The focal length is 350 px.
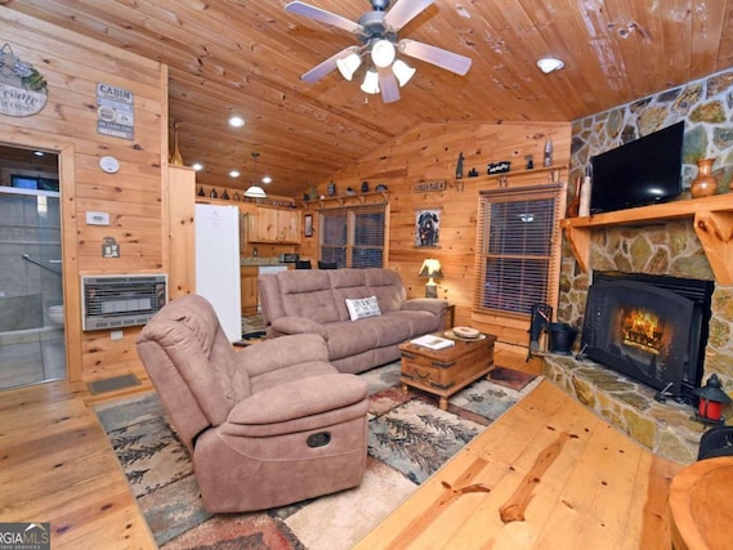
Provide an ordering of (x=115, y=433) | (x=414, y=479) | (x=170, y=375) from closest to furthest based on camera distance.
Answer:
(x=170, y=375) → (x=414, y=479) → (x=115, y=433)

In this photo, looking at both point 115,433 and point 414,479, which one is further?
point 115,433

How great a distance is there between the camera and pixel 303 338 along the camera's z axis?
8.70 feet

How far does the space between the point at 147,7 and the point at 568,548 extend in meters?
4.20

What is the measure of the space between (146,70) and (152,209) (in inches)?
48.8

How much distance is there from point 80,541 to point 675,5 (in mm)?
3895

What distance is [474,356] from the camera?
2.96 m

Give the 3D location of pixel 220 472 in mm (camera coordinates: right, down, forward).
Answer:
(-603, 821, 1478)

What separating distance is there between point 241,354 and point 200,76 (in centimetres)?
288

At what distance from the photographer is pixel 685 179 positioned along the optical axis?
2.54 m

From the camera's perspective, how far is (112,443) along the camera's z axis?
2.20 metres

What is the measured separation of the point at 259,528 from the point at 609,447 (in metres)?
2.12

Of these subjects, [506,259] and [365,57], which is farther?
[506,259]

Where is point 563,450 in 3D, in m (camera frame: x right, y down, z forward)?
(1.24, 1.10, 2.13)

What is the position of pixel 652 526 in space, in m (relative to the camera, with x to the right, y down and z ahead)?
(1.31, 1.15, 1.54)

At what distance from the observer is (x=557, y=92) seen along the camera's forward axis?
3171 millimetres

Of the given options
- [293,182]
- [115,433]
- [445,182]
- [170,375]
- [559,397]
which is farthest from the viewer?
[293,182]

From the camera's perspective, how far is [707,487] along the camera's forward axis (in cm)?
81

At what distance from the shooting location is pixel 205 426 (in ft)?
4.92

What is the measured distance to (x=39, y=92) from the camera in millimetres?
2809

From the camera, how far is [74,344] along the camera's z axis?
311 centimetres

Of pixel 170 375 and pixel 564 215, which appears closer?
pixel 170 375

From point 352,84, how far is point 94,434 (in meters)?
3.83
